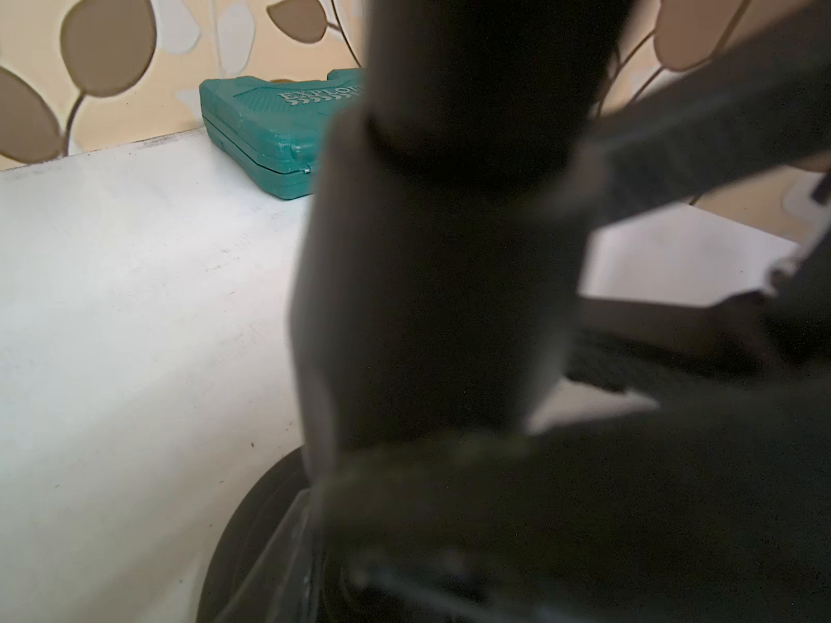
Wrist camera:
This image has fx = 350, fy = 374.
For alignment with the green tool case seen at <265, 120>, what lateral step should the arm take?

In the left-right direction, the green tool case seen at <265, 120> is displaced from the claw by 10 cm to the left.

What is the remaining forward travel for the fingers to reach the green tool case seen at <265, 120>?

The forward offset of the green tool case seen at <265, 120> from the gripper's fingertips along the gripper's pointing direction is 30 cm.

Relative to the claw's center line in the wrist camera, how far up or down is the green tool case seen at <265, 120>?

In the gripper's frame, the green tool case seen at <265, 120> sits relative to its pointing line, up or down, at 9 cm up.

